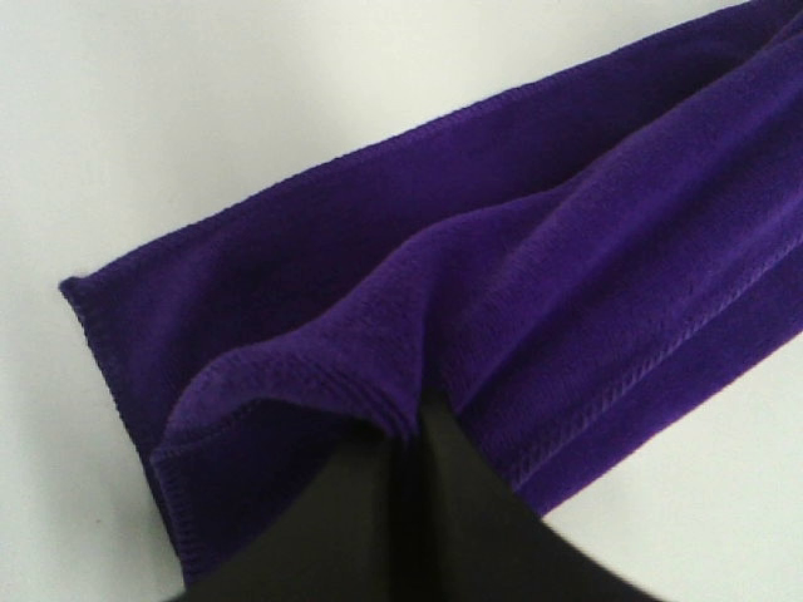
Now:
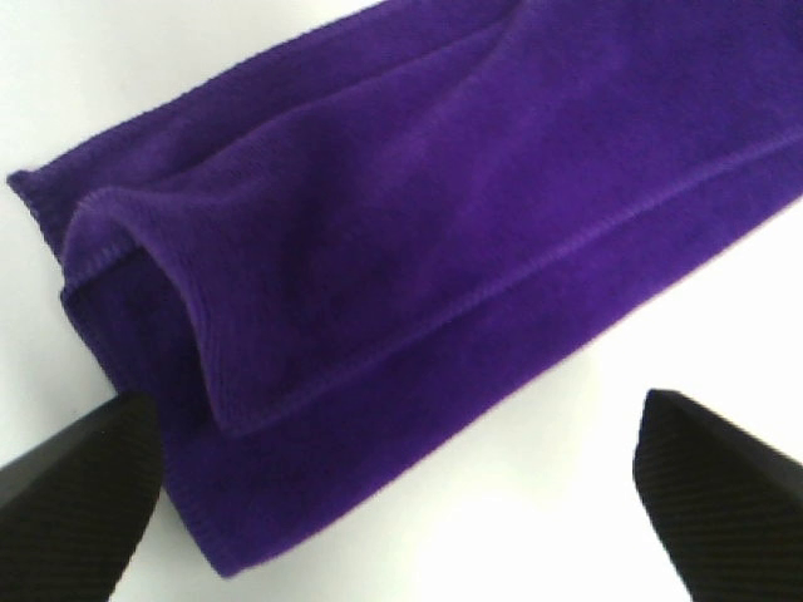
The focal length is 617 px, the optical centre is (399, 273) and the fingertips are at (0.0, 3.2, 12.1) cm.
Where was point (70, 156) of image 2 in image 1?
[118, 264]
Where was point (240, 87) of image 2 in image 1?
[278, 205]
